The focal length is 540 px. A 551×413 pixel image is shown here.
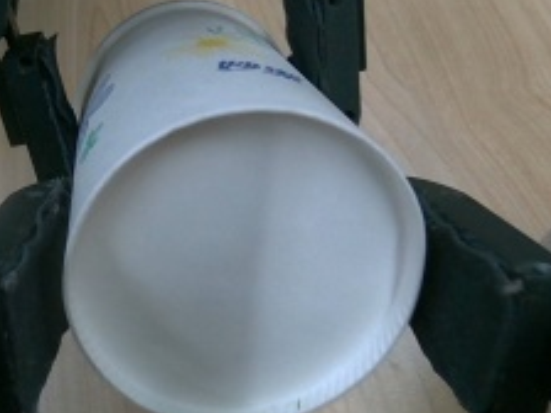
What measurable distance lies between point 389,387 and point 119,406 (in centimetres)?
9.0

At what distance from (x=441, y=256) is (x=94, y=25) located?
0.793 ft

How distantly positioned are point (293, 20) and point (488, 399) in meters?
0.091

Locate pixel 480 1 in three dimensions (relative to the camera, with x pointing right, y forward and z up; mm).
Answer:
(97, 270, 99)

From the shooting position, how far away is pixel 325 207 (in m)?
0.075

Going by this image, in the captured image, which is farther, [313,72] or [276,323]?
[313,72]

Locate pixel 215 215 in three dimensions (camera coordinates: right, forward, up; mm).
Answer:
(-8, 72, -1)

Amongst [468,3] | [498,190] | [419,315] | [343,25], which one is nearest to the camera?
[419,315]

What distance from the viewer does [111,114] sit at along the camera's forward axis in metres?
0.081

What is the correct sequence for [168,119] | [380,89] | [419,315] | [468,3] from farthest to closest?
[468,3], [380,89], [419,315], [168,119]

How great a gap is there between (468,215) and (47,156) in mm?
76

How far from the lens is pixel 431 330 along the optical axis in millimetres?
88

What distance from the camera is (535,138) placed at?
0.231 m

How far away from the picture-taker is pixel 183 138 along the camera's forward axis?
67 millimetres

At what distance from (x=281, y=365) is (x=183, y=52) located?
5.3 centimetres

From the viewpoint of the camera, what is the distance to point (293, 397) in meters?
0.085

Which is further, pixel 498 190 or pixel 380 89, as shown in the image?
pixel 380 89

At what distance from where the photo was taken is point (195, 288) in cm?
7.5

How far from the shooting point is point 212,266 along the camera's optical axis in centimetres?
7.4

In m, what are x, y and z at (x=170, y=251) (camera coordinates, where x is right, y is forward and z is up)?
(-0.014, 0.072, -0.006)

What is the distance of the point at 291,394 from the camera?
0.085m

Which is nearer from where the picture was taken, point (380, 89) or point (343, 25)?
point (343, 25)

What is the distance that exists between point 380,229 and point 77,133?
0.062 meters
